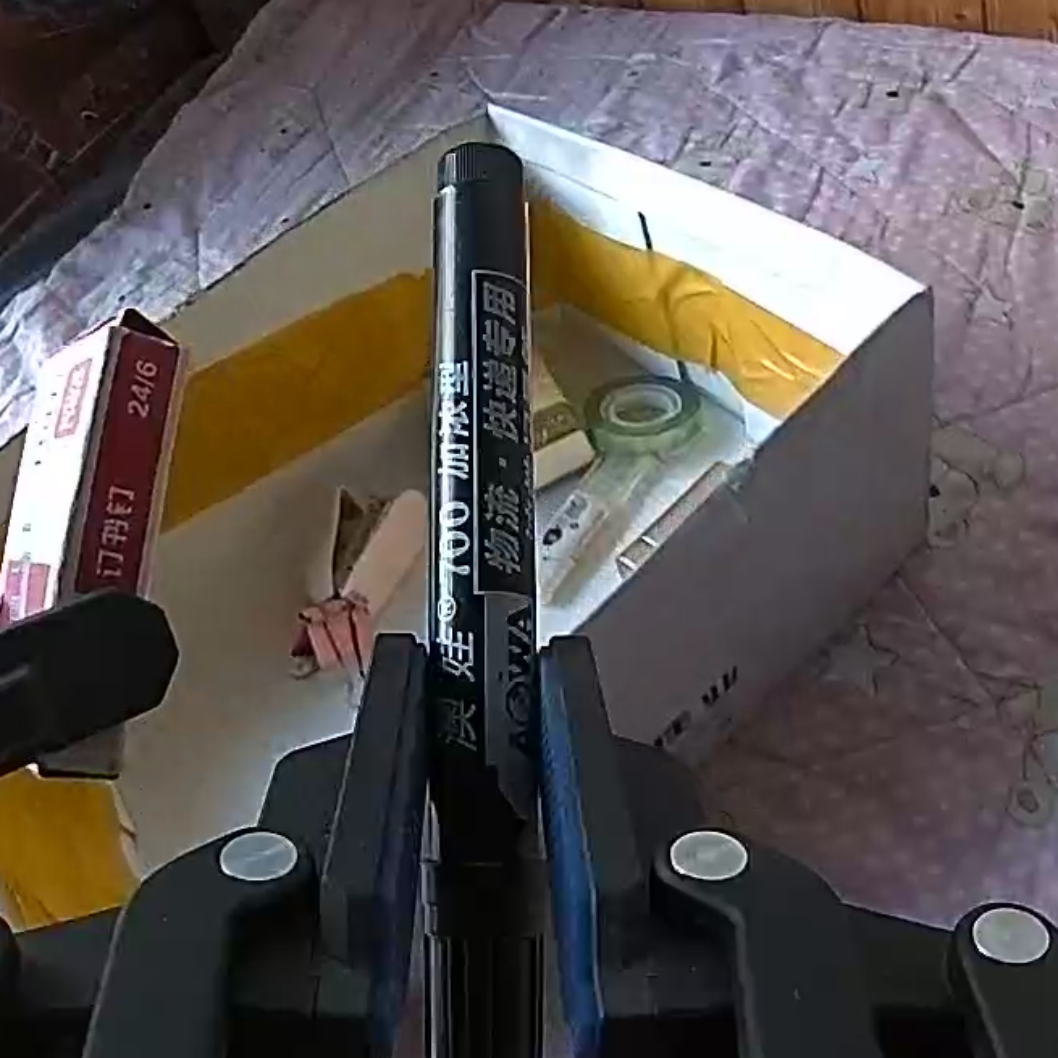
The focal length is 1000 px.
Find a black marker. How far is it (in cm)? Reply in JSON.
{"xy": [480, 978], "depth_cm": 10.3}
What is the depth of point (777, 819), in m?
0.285
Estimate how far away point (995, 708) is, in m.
0.283
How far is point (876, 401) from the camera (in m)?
0.267
